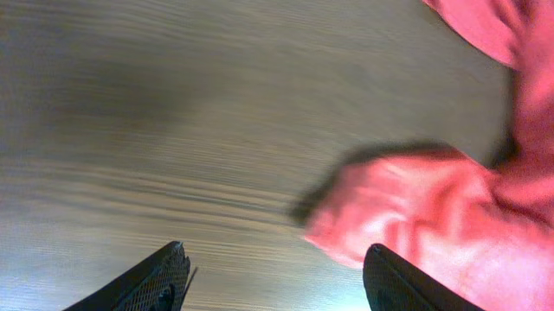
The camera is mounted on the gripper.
fingertip-to-red cloth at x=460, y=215 distance = 230 millimeters.
